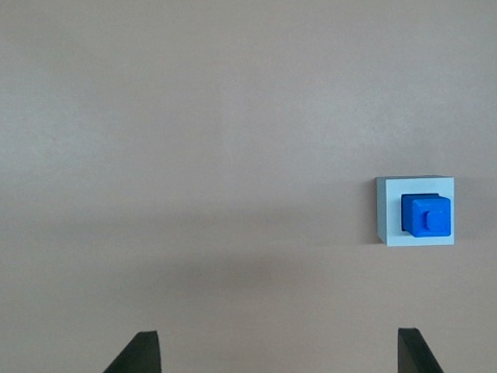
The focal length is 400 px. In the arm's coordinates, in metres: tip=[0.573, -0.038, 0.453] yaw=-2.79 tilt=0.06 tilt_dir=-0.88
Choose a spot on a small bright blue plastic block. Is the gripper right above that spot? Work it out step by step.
Small bright blue plastic block: pixel (426, 212)
Spot straight below the gripper: (309, 202)
Offset right in the image ≈ 0.141 m
Offset up in the image ≈ 0.001 m
Image right, in the arm's axes = (cos(yaw), sin(yaw)) = (cos(-2.79), sin(-2.79)) = (-0.939, -0.344)
Image up, in the arm's axes = (-sin(yaw), cos(yaw)) = (0.344, -0.939)
Move = offset right × image right + offset up × image up = 0.141 × (-0.939, -0.344) + 0.001 × (0.344, -0.939) = (-0.132, -0.049) m
Goal = tip + move = (0.573, -0.038) + (-0.132, -0.049) = (0.441, -0.087) m
Length of the move = √((-0.132)² + (-0.049)²) = 0.141 m
Lined up (within 0.02 m)? 0.141 ≥ 0.02, so no
